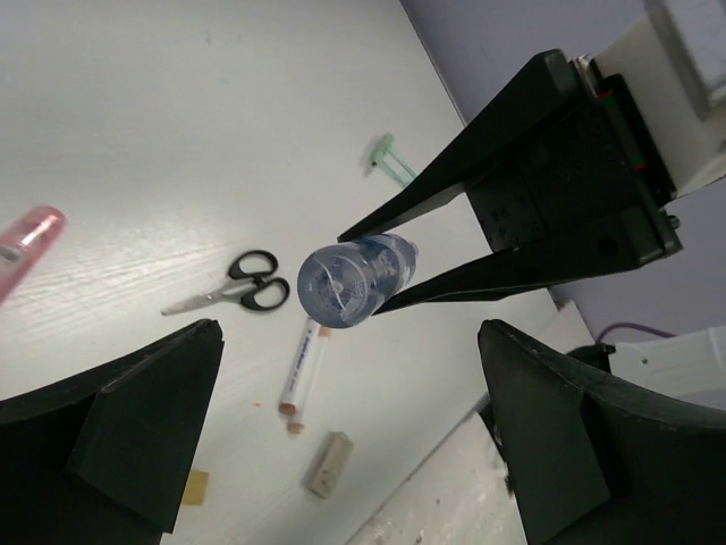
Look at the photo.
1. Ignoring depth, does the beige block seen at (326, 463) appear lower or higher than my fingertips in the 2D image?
The beige block seen at (326, 463) is lower in the 2D image.
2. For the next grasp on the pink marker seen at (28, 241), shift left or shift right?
That's left.
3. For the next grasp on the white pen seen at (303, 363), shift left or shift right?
That's left.
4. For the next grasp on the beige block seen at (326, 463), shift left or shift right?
That's left.
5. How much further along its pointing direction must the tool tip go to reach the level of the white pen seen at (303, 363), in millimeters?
About 113 mm along the axis.
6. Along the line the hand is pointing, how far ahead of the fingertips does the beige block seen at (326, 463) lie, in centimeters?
The beige block seen at (326, 463): 3.5 cm.
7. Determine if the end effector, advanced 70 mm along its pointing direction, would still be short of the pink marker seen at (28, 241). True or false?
True.
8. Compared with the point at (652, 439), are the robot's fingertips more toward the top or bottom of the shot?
The robot's fingertips are nearer the top of the shot than the point at (652, 439).
